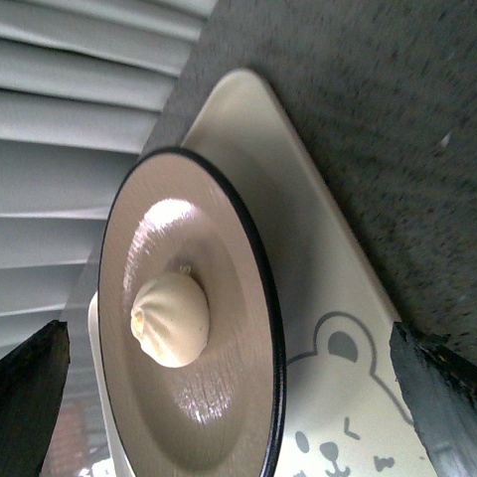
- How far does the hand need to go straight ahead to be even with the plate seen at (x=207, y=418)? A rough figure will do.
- 7 centimeters
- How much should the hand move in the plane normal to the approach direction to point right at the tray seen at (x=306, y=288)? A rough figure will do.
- 5 centimeters right, 5 centimeters down
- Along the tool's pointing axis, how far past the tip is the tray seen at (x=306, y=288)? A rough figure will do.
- 8 centimeters
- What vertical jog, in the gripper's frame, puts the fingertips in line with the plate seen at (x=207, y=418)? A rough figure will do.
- 14 centimeters down
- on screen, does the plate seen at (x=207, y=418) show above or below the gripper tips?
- below
